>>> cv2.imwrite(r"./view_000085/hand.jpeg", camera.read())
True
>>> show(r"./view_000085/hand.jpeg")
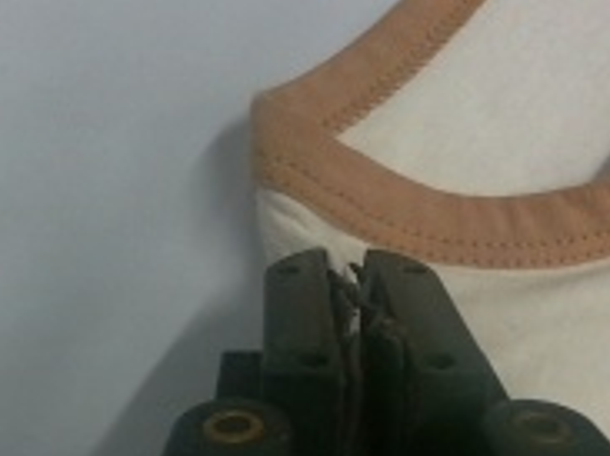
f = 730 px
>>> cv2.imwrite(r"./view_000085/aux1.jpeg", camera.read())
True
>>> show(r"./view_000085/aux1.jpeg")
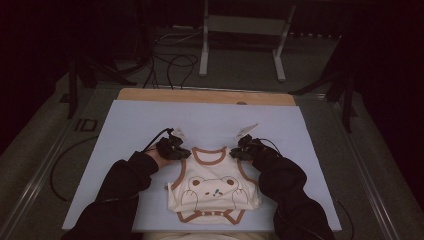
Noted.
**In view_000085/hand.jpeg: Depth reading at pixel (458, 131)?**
Approx. 12.6 cm.

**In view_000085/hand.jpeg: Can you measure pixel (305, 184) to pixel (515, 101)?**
Approx. 5.0 cm.

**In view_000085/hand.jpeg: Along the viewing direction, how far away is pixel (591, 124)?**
Approx. 13.0 cm.

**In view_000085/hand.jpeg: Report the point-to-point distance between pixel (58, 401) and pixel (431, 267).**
Approx. 5.6 cm.

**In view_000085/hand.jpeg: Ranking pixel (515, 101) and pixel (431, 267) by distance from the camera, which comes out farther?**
Pixel (515, 101).

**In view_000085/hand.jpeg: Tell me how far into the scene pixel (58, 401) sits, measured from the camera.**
Approx. 10.1 cm.

